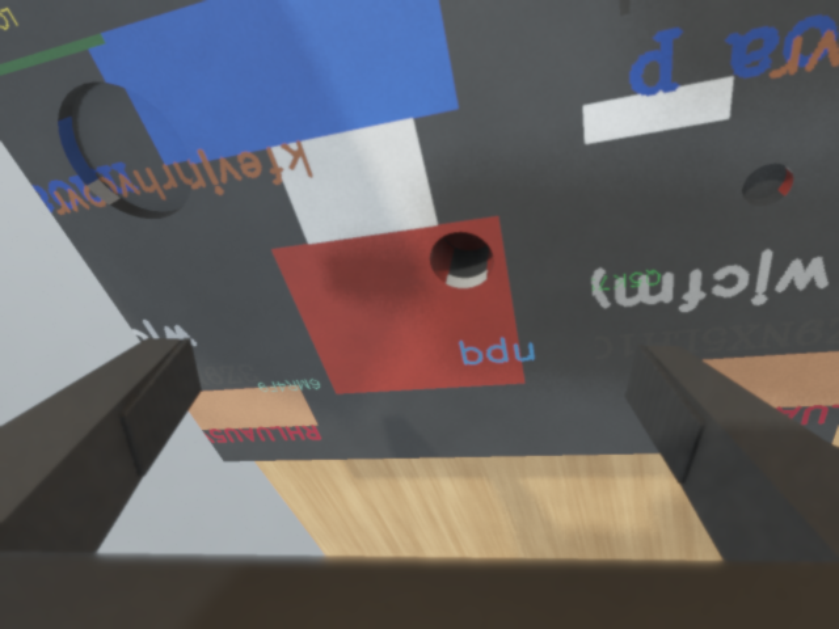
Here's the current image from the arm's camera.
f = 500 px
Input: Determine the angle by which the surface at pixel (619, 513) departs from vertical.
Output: 90 deg
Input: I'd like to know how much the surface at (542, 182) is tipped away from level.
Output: 0 deg
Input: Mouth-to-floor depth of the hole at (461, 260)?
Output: 2.1 cm
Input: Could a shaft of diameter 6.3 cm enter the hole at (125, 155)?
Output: nope
